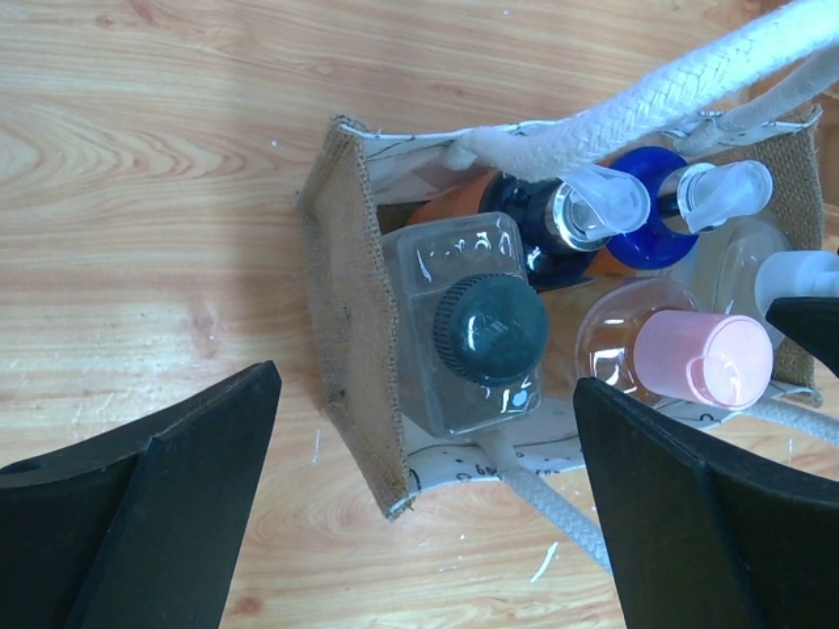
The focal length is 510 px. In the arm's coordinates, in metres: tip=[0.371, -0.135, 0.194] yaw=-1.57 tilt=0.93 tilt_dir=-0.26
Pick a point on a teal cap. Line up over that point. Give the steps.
Teal cap: at (490, 317)
Spot straight below the gripper: (401, 374)
Error right in the image ≈ 0.020 m
Error up in the image ≈ 0.019 m
Image right, in the arm's axes = (cos(yaw), sin(yaw)) = (cos(-1.57), sin(-1.57)) = (0.001, -1.000)
Image up, in the arm's axes = (-sin(yaw), cos(yaw)) = (1.000, 0.001)
Move = error right * image right + error up * image up = 0.020 * (0.001, -1.000) + 0.019 * (1.000, 0.001) = (0.019, -0.020) m
Goal = tip + move = (0.371, -0.135) + (0.019, -0.020) = (0.390, -0.155) m
Length of the move = sqrt(0.019^2 + (-0.020)^2) = 0.028 m
Already lined up (within 0.02 m)? 0.028 >= 0.02, so no
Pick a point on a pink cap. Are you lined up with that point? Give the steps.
Pink cap: at (695, 357)
Spot straight below the gripper: (401, 374)
Error right in the image ≈ 0.080 m
Error up in the image ≈ 0.008 m
Image right, in the arm's axes = (cos(yaw), sin(yaw)) = (cos(-1.57), sin(-1.57)) = (0.001, -1.000)
Image up, in the arm's axes = (-sin(yaw), cos(yaw)) = (1.000, 0.001)
Move = error right * image right + error up * image up = 0.080 * (0.001, -1.000) + 0.008 * (1.000, 0.001) = (0.008, -0.080) m
Goal = tip + move = (0.371, -0.135) + (0.008, -0.080) = (0.379, -0.215) m
Length of the move = sqrt(0.008^2 + (-0.080)^2) = 0.080 m
Lined up (within 0.02 m)? 0.080 >= 0.02, so no
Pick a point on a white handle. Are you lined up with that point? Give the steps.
White handle: at (802, 26)
Spot straight below the gripper: (401, 374)
Error right in the image ≈ 0.049 m
Error up in the image ≈ 0.074 m
Image right, in the arm's axes = (cos(yaw), sin(yaw)) = (cos(-1.57), sin(-1.57)) = (0.001, -1.000)
Image up, in the arm's axes = (-sin(yaw), cos(yaw)) = (1.000, 0.001)
Move = error right * image right + error up * image up = 0.049 * (0.001, -1.000) + 0.074 * (1.000, 0.001) = (0.074, -0.049) m
Goal = tip + move = (0.371, -0.135) + (0.074, -0.049) = (0.445, -0.184) m
Length of the move = sqrt(0.074^2 + (-0.049)^2) = 0.089 m
Lined up (within 0.02 m)? 0.089 >= 0.02, so no
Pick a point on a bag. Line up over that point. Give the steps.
Bag: at (534, 150)
Spot straight below the gripper: (401, 374)
Error right in the image ≈ 0.015 m
Error up in the image ≈ 0.059 m
Image right, in the arm's axes = (cos(yaw), sin(yaw)) = (cos(-1.57), sin(-1.57)) = (0.001, -1.000)
Image up, in the arm's axes = (-sin(yaw), cos(yaw)) = (1.000, 0.001)
Move = error right * image right + error up * image up = 0.015 * (0.001, -1.000) + 0.059 * (1.000, 0.001) = (0.059, -0.015) m
Goal = tip + move = (0.371, -0.135) + (0.059, -0.015) = (0.430, -0.150) m
Length of the move = sqrt(0.059^2 + (-0.015)^2) = 0.061 m
Already lined up (within 0.02 m)? 0.061 >= 0.02, so no
